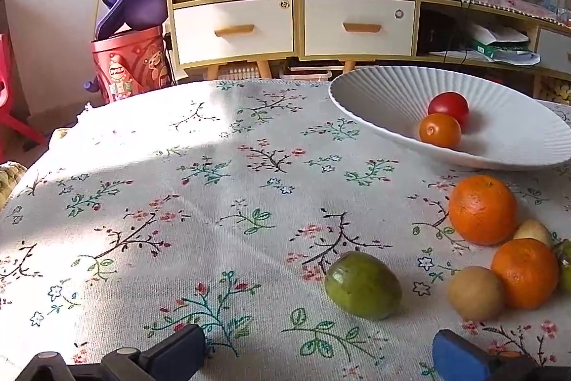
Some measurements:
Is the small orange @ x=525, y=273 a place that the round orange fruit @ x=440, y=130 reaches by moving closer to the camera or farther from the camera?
closer
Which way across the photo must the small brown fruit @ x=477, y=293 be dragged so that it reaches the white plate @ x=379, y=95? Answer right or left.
left
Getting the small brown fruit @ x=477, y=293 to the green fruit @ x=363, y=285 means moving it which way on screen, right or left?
left
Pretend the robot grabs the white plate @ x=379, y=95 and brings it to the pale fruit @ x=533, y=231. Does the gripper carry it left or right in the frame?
right
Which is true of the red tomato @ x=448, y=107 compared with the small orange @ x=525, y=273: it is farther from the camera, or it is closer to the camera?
farther
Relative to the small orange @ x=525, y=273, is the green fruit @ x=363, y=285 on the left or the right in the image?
left
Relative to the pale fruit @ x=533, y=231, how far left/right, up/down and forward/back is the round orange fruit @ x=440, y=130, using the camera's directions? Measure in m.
left 0.029 m, up 0.079 m, forward 0.075 m
